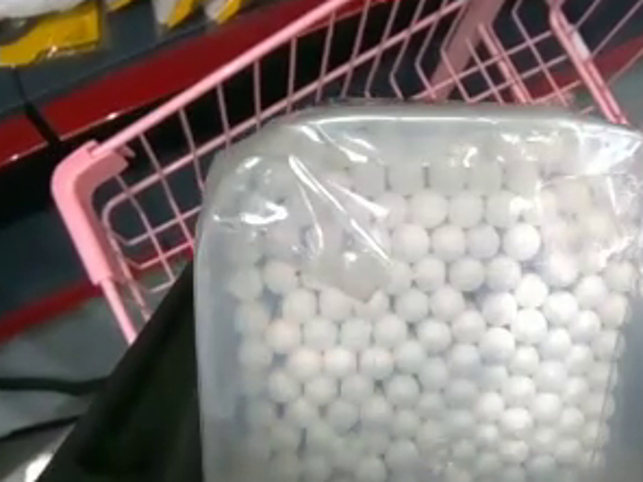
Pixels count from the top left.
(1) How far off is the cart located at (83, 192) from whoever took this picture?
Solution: ~18.1 in
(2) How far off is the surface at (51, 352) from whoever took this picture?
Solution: ~45.7 in
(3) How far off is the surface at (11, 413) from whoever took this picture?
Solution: ~45.8 in
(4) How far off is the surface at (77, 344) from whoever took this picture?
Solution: ~45.5 in
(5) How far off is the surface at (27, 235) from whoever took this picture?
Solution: ~42.7 in
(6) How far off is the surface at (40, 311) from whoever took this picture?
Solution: ~43.9 in
